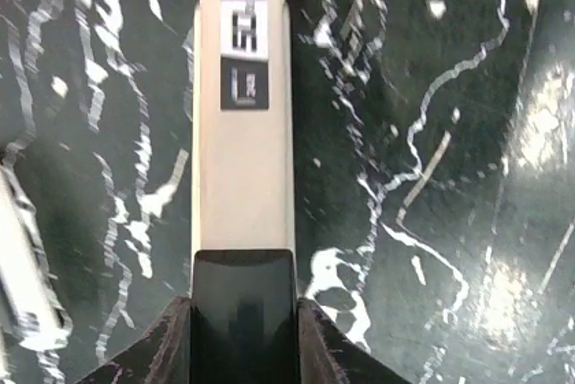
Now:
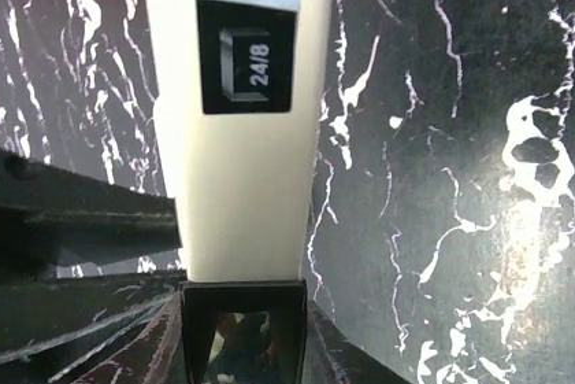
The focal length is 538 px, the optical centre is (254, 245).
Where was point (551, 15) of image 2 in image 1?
[359, 180]
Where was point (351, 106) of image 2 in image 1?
[153, 216]
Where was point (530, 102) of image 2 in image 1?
[335, 254]
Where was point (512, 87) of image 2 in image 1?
[319, 236]
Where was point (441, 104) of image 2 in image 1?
hidden
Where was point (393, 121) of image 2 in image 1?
hidden
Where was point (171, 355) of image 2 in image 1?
on the gripper
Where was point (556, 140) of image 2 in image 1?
[355, 293]
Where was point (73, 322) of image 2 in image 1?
out of view
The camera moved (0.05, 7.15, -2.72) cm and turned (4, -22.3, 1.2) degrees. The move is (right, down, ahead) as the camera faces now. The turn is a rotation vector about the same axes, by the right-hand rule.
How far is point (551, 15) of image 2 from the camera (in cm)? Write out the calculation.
In image 1: (359, 180)
Lens distortion: small
Without the rotation = (359, 180) rotated by (-4, 22.3, -1.2) degrees = (605, 205)
Shift in y = 205 - 15 = 190 px
Pixels from centre = 205 - 245 = -40 px
Depth = (focal length · move down - pixels from centre · move ahead) / shift = (538 · 7.15 - (-40) · (-2.72)) / 190 = (3846.7 - 108.8) / 190 = 3737.9 / 190 = 19.7 cm
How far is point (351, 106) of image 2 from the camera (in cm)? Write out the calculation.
In image 1: (153, 216)
Lens distortion: small
Without the rotation = (153, 216) rotated by (-4, 22.3, -1.2) degrees = (365, 254)
Shift in y = 254 - 106 = 148 px
Pixels from centre = 254 - 245 = 9 px
Depth = (focal length · move down - pixels from centre · move ahead) / shift = (538 · 7.15 - 9 · (-2.72)) / 148 = (3846.7 - (-24.48)) / 148 = 3871.18 / 148 = 26.2 cm
